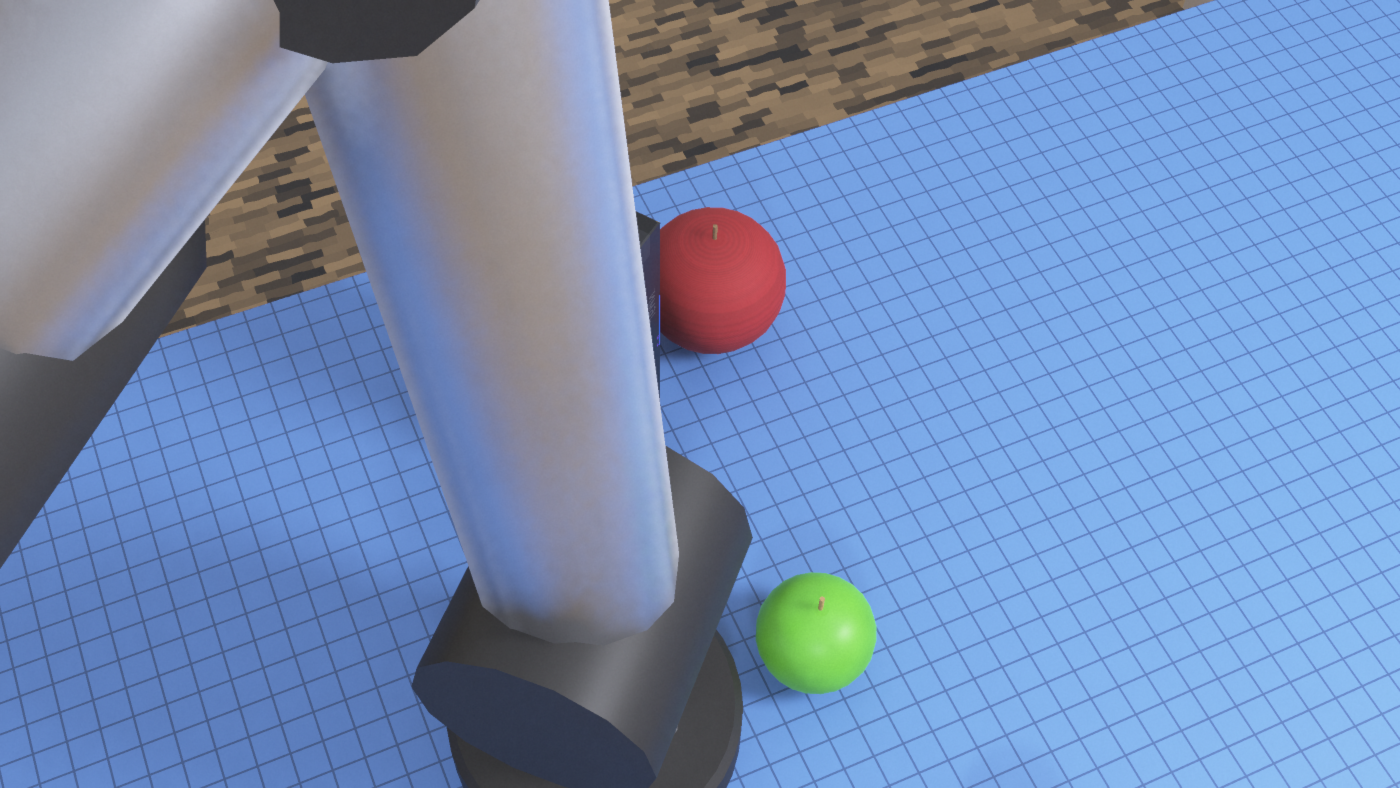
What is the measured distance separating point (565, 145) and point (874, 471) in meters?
0.501

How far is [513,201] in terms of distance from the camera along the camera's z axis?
1.391ft

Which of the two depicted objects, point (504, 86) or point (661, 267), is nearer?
point (504, 86)

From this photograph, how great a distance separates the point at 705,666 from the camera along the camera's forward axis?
2.589ft

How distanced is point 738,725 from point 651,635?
14.8cm

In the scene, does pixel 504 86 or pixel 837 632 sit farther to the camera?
pixel 837 632

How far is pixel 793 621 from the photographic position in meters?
0.784

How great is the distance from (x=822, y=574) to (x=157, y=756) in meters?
0.337

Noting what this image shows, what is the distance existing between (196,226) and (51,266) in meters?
0.041

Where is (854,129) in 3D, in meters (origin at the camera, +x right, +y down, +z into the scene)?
(0.098, -0.168, 1.031)

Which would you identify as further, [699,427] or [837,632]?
[699,427]

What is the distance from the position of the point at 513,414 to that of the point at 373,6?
0.184 m

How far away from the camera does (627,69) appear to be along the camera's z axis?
2333 mm

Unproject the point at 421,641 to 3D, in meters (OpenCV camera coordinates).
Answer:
(-0.142, 0.126, 0.831)

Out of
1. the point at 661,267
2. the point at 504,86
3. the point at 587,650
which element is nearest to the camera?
the point at 504,86

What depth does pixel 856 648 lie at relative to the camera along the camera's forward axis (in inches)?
30.90

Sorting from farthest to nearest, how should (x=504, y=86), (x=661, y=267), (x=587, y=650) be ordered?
(x=661, y=267) → (x=587, y=650) → (x=504, y=86)

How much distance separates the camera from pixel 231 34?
0.351 meters

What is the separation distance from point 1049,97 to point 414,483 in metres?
0.480

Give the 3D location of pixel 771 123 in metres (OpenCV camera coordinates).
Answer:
(0.100, -0.379, 2.282)

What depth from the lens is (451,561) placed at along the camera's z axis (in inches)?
33.72

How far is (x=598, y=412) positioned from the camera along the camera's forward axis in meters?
0.516

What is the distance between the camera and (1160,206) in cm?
100.1
